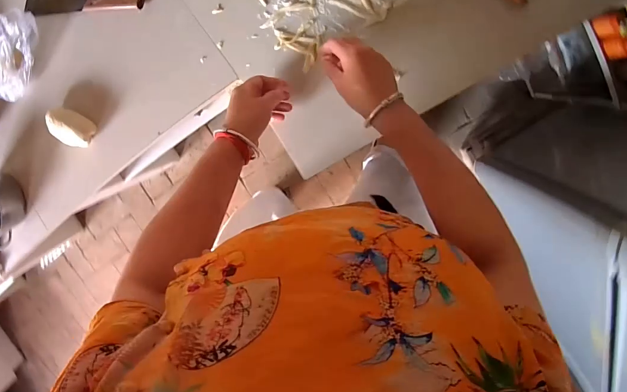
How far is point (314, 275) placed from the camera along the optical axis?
24.6 centimetres

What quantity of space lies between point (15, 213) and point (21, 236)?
0.183 ft

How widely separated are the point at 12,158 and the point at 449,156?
32.53 inches

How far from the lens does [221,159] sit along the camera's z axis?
0.422 meters

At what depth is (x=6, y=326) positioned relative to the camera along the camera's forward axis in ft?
6.001

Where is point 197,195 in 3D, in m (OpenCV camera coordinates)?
(-0.134, -0.002, 0.410)

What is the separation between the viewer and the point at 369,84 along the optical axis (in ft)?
1.370

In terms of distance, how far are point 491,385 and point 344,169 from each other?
113.9 cm

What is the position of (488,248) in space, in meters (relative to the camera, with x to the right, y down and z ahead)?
(0.183, 0.048, 0.346)

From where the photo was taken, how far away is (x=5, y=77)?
496 mm

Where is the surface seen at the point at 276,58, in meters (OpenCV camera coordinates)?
(-0.049, -0.209, 0.532)

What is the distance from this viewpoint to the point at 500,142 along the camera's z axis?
1021mm

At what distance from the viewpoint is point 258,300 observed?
226 millimetres

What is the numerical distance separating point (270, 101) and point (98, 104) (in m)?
0.340

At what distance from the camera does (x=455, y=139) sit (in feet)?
4.150

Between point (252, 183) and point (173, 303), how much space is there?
1065 mm

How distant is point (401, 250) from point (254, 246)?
0.110m

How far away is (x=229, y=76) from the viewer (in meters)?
0.545
